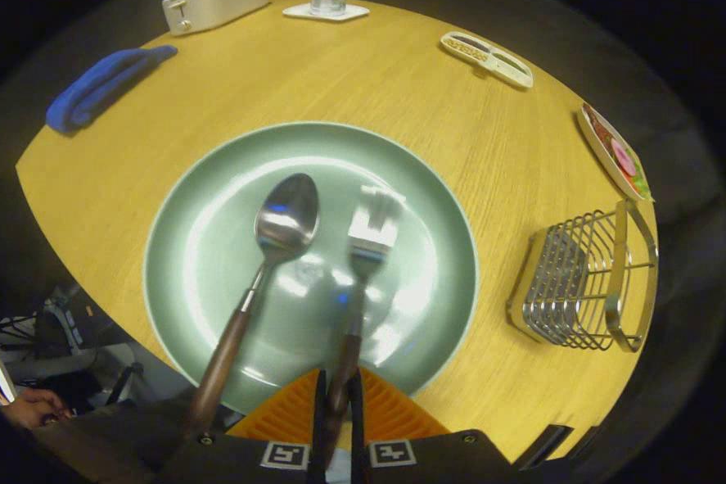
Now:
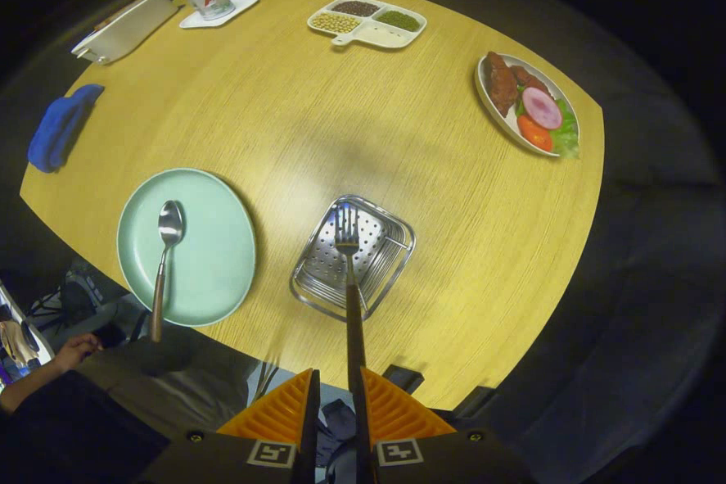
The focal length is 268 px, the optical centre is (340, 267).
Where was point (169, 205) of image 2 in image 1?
[291, 179]
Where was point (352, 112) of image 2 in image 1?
[520, 131]
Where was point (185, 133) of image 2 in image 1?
[317, 97]
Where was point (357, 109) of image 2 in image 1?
[522, 129]
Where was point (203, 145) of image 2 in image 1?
[351, 115]
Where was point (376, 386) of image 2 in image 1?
on the gripper
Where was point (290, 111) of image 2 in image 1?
[463, 111]
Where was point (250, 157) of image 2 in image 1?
[427, 145]
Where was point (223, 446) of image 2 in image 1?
on the gripper
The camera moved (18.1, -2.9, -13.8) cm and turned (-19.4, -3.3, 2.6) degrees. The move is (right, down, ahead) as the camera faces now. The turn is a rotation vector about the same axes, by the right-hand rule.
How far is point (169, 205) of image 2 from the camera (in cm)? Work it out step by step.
In image 1: (291, 179)
Lens distortion: too large to triangulate
Depth ≈ 27.2 cm
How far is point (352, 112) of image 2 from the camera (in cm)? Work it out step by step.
In image 1: (520, 131)
Lens distortion: too large to triangulate
Depth ≈ 26.2 cm
